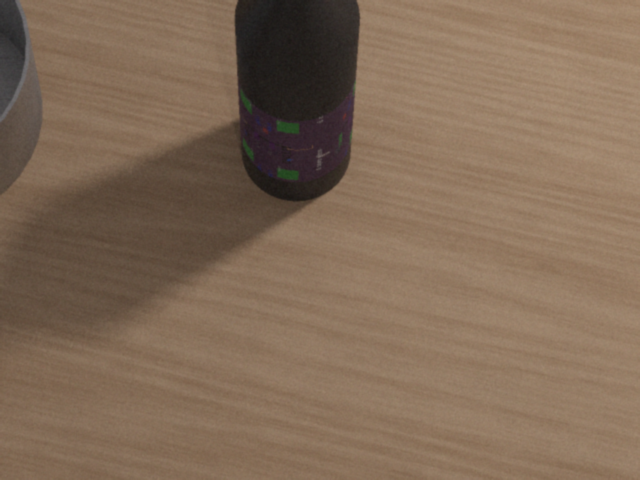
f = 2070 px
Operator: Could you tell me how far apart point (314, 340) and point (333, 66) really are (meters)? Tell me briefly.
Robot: Going straight from point (314, 340) to point (333, 66) covers 0.26 m.
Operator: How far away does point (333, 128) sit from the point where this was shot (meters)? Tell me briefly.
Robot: Seen from the camera, point (333, 128) lies at a depth of 1.53 m.
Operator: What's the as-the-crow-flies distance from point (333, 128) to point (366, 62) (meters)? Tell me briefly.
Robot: The estimated distance from point (366, 62) to point (333, 128) is 0.17 m.
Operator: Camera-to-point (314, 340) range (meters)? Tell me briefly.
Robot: The z-distance from the camera to point (314, 340) is 1.60 m.
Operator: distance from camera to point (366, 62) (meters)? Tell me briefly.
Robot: Seen from the camera, point (366, 62) lies at a depth of 1.69 m.
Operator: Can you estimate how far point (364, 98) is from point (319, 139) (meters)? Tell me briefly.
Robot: The estimated distance from point (364, 98) to point (319, 139) is 0.15 m.
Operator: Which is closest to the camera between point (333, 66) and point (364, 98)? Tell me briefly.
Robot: Looking at point (333, 66) and point (364, 98), the camera sits closer to point (333, 66).
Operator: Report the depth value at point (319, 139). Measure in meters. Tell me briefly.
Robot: Point (319, 139) has a depth from the camera of 1.54 m.
